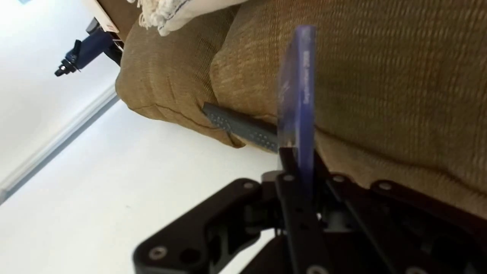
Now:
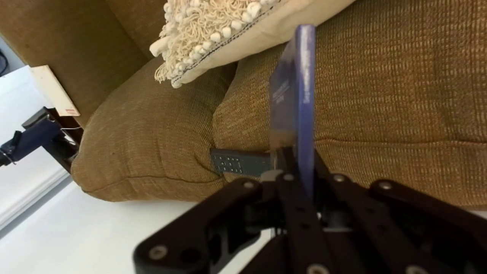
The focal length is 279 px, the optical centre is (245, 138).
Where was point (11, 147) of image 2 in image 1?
[73, 56]
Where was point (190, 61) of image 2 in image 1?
[163, 13]
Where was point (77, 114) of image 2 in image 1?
[117, 31]
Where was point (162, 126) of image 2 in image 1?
[171, 65]
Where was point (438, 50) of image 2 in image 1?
[450, 49]
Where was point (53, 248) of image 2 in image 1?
[116, 147]
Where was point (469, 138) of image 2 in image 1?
[459, 180]
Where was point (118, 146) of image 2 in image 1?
[143, 74]
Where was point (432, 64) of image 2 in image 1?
[438, 68]
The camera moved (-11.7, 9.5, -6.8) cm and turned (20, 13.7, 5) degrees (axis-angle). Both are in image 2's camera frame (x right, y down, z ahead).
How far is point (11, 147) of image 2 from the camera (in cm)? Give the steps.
Same point in image 1: (73, 56)
Lens distortion: small
With the camera's turn undone = (73, 56) rotated by (-20, -13.7, -5) degrees = (-32, 171)
Shift in x = -32 − 11 = -43 px
Pixels from centre = -32 − 245 = -277 px
Depth = (focal length × move right − pixels from centre × move ahead) / shift = (279 × (-11.7) − (-277) × (-6.8)) / (-43) = (-3264.3 − 1883.6) / (-43) = -5147.9 / (-43) = 119.7 cm
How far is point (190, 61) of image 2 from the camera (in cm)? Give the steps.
Same point in image 1: (163, 13)
Lens distortion: small
With the camera's turn undone = (163, 13) rotated by (-20, -13.7, -5) degrees = (87, 122)
Shift in x = 87 − 190 = -103 px
Pixels from centre = 87 − 245 = -158 px
Depth = (focal length × move right − pixels from centre × move ahead) / shift = (279 × (-11.7) − (-158) × (-6.8)) / (-103) = (-3264.3 − 1074.4) / (-103) = -4338.7 / (-103) = 42.1 cm
